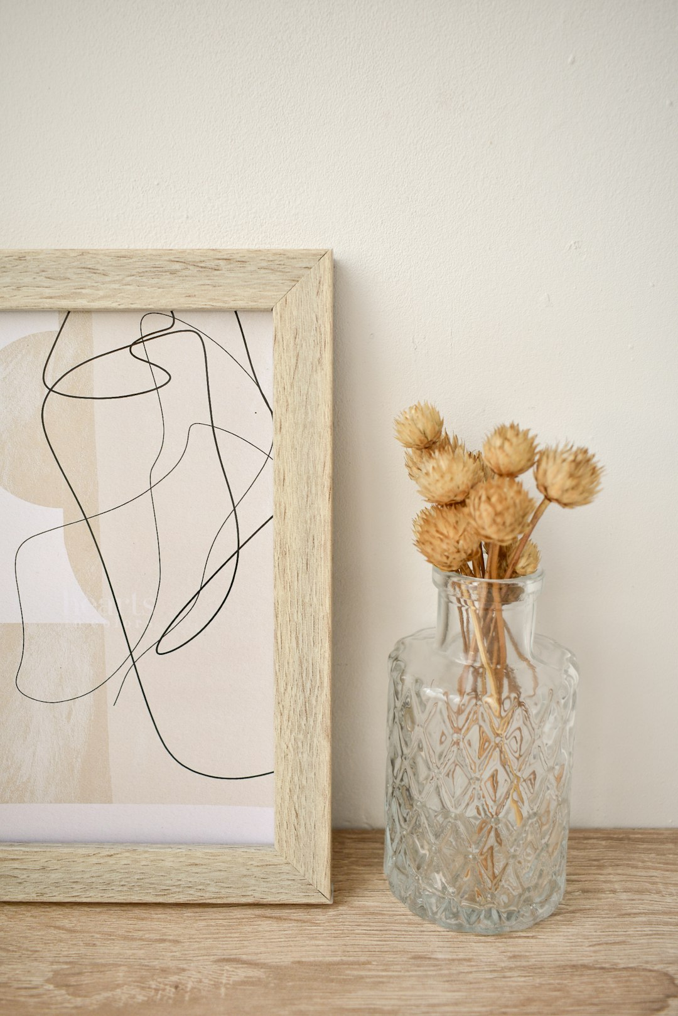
**Question:** ok so the dried flower bouquet at (482,687) or the vase rim, which is the big one
**Answer:** The dried flower bouquet

**Question:** Estimate, in the real 3D scene, the distance from the vase rim at (477,582) to the dried flower bouquet at (482,687). (Unit: centimeters)
**Answer:** 4.1 cm

**Question:** Find the depth of the dried flower bouquet at (482,687). (Unit: centimeters)
**Answer:** 34.1 cm

**Question:** Can the hand, opened 7 cm, get around the vase neck? Answer yes or no.
**Answer:** Yes

**Question:** how wide the dried flower bouquet at (482,687) is? (Unit: centimeters)
**Answer:** 6.9 cm

**Question:** Guess how far the vase neck is from the lens. (Unit: centimeters)
**Answer:** 33.4 cm

